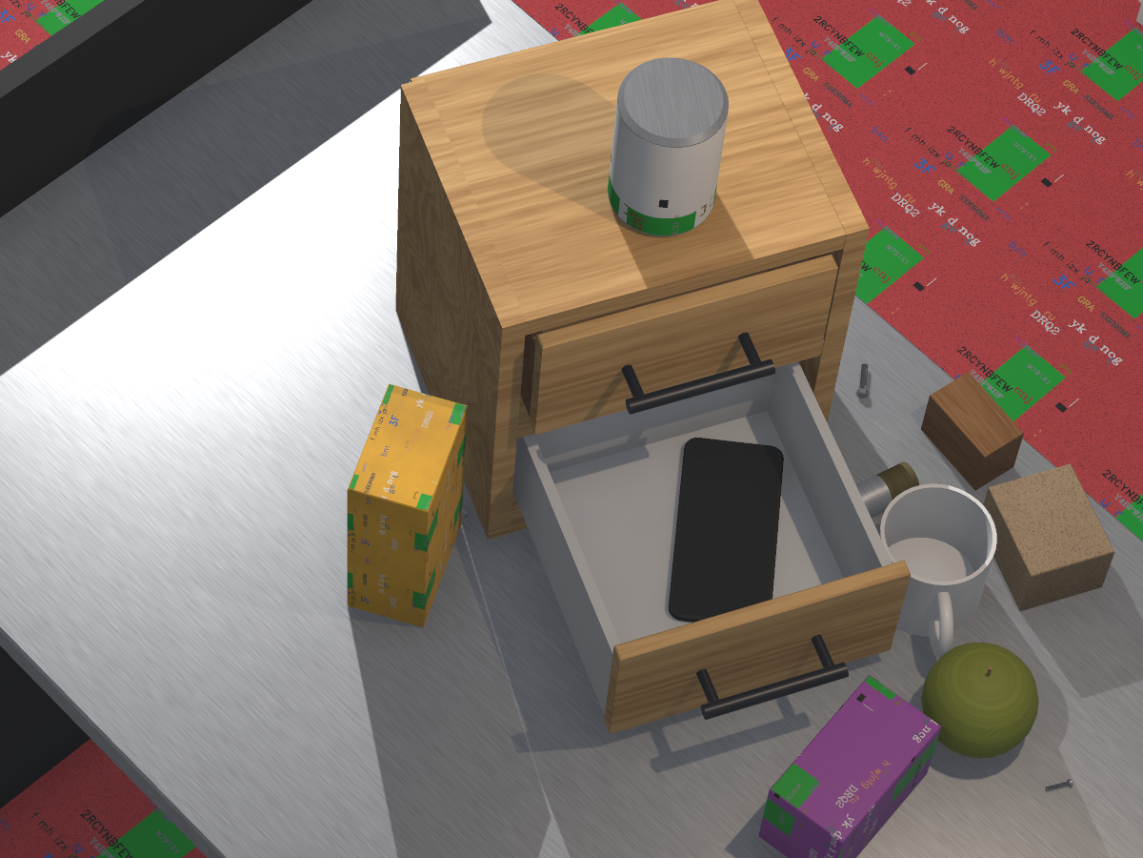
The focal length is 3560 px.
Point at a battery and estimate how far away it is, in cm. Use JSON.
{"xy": [887, 486], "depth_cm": 263.3}
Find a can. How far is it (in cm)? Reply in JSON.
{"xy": [667, 146], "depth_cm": 233.7}
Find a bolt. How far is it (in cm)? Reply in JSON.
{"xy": [863, 382], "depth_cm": 270.4}
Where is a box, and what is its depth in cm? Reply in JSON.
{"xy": [406, 504], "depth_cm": 244.0}
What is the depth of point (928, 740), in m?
2.47
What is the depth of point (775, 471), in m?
2.63
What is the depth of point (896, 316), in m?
3.85
